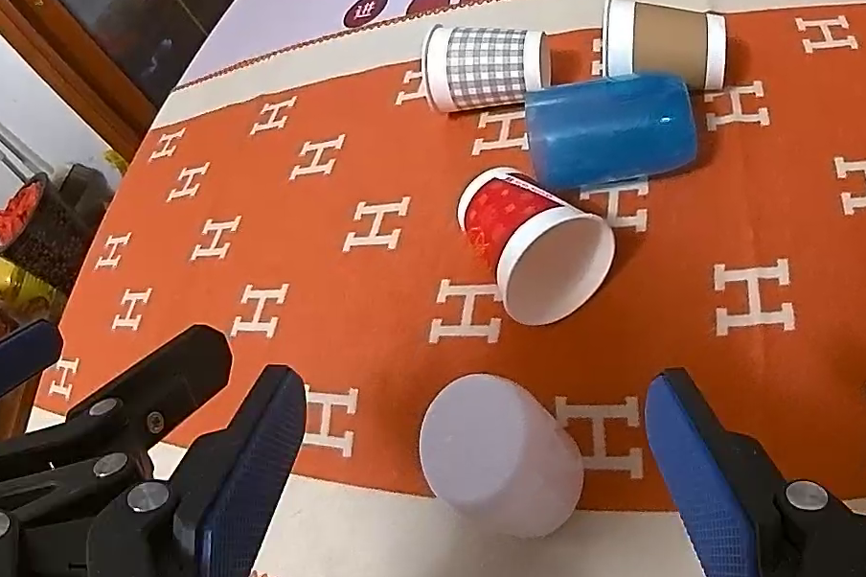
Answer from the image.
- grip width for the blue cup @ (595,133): 6.6 cm
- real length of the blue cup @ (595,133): 10.4 cm
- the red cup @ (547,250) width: 6.4 cm
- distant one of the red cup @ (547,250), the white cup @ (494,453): the red cup
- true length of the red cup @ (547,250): 9.6 cm
